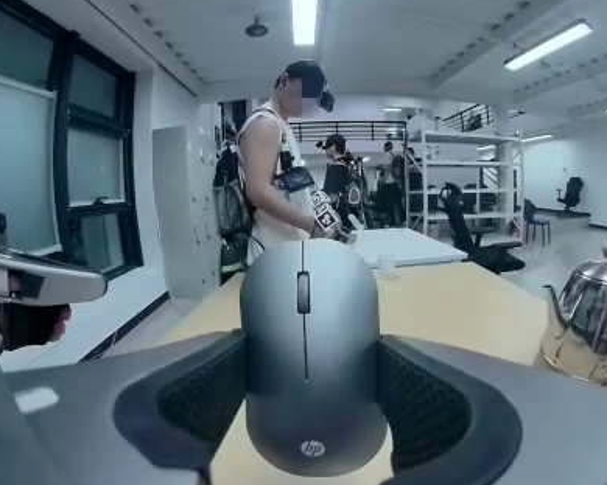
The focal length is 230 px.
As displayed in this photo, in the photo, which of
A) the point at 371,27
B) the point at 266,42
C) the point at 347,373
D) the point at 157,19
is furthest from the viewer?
the point at 266,42

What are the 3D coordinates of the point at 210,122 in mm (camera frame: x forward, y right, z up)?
(3718, -1673, 2112)

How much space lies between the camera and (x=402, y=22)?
5.793ft

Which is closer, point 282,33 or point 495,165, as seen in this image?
point 282,33

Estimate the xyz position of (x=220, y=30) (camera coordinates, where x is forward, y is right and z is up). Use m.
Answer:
(1.880, -0.934, 2.255)

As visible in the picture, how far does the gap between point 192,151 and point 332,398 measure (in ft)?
8.826

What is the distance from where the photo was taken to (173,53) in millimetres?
2156

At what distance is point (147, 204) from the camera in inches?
89.41

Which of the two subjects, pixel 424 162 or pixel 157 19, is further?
pixel 424 162

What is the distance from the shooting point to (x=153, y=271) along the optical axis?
2.358 m

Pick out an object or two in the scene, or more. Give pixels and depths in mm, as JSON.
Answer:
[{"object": "grey computer mouse", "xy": [313, 358], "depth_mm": 86}]

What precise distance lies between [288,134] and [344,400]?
0.973 metres

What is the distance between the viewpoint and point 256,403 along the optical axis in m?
0.092

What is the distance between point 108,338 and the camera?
1.511 meters

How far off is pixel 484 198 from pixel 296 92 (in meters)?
4.122

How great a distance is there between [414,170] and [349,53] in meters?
1.963

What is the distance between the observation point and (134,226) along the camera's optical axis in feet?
7.488

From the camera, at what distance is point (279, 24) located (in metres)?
1.879
